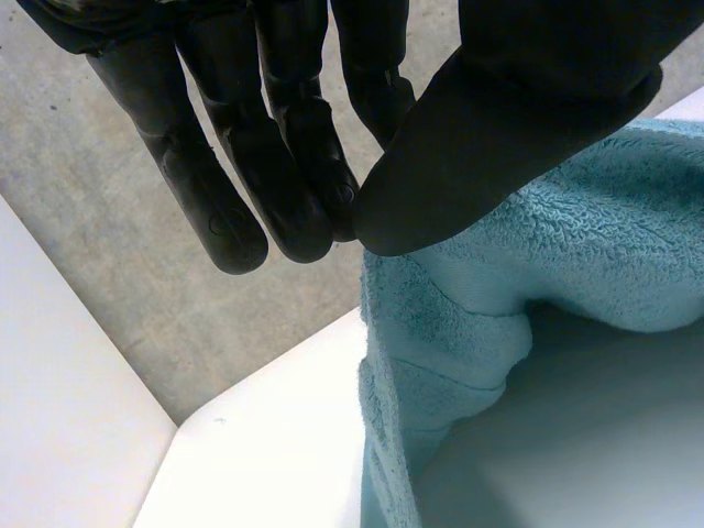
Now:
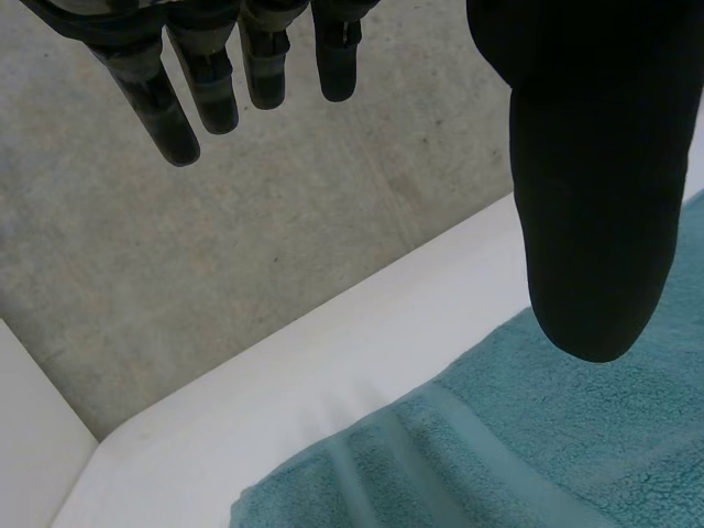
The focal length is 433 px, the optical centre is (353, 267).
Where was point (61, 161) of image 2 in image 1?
[132, 158]
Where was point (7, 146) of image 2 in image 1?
[85, 148]
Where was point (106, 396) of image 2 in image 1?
[181, 383]
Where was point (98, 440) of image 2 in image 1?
[177, 425]
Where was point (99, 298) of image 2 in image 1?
[172, 289]
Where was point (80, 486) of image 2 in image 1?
[166, 466]
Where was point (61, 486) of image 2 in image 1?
[148, 465]
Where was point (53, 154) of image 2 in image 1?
[125, 152]
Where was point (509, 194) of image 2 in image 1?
hidden
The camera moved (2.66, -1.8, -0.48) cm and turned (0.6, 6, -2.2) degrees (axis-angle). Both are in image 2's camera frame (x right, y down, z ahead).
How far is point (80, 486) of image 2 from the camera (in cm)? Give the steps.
In image 1: (166, 466)
Lens distortion: small
With the camera's turn undone = (166, 466) rotated by (-0.6, -6, 2.2) degrees = (100, 474)
Shift in x = 100 - 80 = 20 px
Pixels from centre = 100 - 353 = -253 px
Depth = (focal length · move right - pixels from centre · move ahead) / shift = (433 · 2.66 - (-253) · (-0.48)) / 20 = (1151.78 - 121.44) / 20 = 1030.34 / 20 = 51.5 cm
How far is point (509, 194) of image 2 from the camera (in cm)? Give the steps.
In image 1: hidden, so can't triangulate
Depth by eye ≈ 76.7 cm
